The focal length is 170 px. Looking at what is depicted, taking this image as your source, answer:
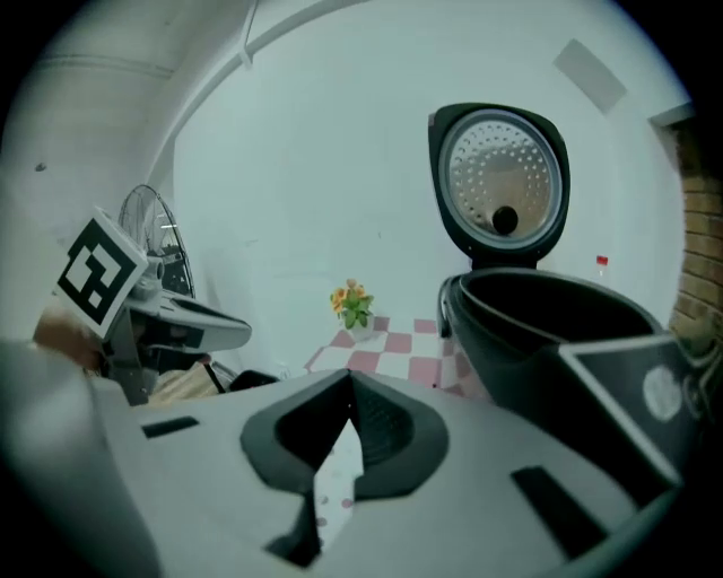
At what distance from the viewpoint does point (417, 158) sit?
369 mm

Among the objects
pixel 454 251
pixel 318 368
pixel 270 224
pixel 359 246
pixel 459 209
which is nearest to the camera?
pixel 459 209

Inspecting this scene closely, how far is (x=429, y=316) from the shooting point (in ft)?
1.58

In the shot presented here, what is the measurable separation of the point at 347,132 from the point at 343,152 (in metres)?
0.07

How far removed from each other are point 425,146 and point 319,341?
2.455 ft

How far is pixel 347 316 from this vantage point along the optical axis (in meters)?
0.38

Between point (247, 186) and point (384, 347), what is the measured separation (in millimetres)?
790

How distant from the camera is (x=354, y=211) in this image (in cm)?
47.6

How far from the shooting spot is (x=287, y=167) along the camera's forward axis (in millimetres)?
501

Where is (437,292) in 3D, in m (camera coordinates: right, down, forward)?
(0.241, 0.011, 0.455)

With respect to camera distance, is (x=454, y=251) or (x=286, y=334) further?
(x=286, y=334)

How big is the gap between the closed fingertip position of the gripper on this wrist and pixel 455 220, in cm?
27.3

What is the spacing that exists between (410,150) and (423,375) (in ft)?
1.77

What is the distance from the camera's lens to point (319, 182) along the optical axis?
1.584ft

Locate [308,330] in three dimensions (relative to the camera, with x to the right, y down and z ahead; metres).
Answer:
(-0.180, 0.168, 0.673)

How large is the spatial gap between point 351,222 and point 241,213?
0.53m

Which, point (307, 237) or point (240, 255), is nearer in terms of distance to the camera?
point (307, 237)

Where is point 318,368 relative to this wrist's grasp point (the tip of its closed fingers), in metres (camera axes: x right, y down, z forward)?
(-0.067, 0.116, 0.232)

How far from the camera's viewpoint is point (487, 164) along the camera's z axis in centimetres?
19.4

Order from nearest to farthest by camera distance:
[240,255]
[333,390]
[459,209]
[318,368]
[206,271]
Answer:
1. [333,390]
2. [459,209]
3. [318,368]
4. [240,255]
5. [206,271]

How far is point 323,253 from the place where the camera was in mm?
552

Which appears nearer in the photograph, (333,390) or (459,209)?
(333,390)

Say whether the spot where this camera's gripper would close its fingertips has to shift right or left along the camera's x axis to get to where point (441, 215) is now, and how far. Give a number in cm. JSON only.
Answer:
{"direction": "right", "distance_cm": 14.7}

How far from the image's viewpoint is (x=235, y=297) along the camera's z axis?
2.688 feet

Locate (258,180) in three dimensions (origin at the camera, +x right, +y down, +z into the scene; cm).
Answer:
(-37.6, -43.3, 55.7)

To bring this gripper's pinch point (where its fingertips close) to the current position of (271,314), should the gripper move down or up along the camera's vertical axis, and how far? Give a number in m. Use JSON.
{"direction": "down", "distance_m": 0.064}

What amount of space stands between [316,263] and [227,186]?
61.8 cm
